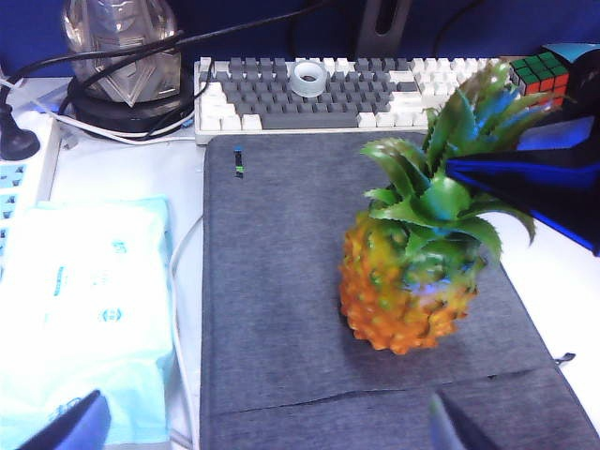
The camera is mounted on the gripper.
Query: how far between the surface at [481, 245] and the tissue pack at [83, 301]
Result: 27.1 cm
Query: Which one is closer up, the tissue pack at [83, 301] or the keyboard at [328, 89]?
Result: The tissue pack
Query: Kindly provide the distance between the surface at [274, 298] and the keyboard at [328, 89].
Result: 30.8 cm
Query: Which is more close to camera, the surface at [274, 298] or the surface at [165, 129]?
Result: The surface at [274, 298]
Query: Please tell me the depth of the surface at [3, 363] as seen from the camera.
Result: 26.4 cm
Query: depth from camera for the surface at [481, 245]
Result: 26.1 cm
